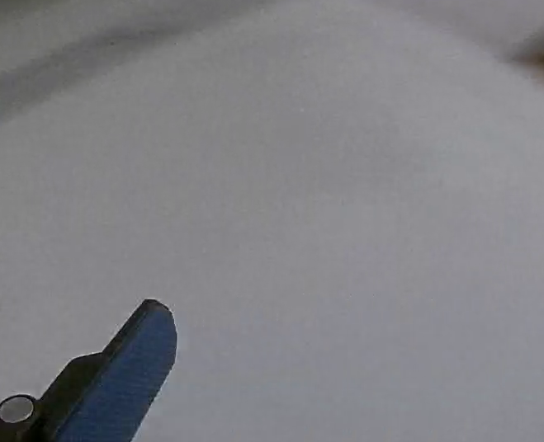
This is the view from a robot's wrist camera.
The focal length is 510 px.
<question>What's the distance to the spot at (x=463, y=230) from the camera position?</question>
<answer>0.217 meters</answer>
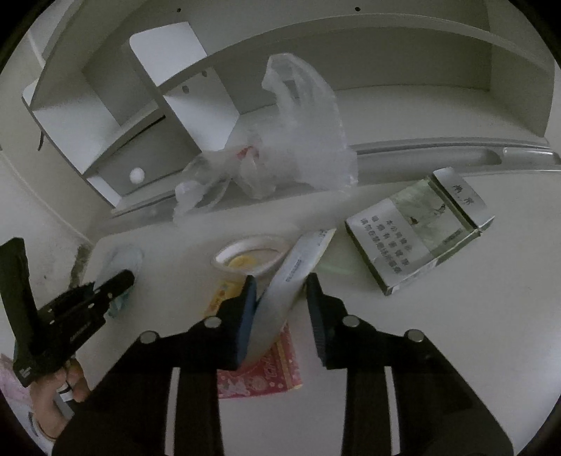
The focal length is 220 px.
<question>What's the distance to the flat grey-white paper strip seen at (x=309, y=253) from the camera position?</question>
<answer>0.126 meters</answer>
